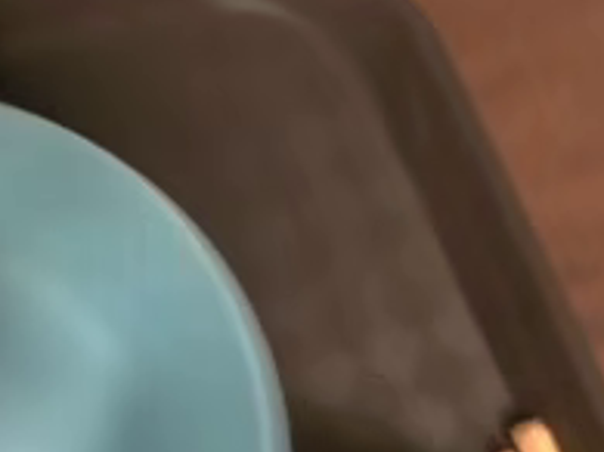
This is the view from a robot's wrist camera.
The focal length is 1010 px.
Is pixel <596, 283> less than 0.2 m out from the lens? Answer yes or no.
No.
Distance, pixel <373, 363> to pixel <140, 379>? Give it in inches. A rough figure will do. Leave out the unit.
2
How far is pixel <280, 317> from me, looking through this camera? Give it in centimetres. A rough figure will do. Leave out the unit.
22
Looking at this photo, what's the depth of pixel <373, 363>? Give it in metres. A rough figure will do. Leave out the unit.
0.22
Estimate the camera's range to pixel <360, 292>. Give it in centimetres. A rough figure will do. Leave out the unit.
22
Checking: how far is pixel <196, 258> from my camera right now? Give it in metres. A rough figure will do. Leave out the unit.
0.17
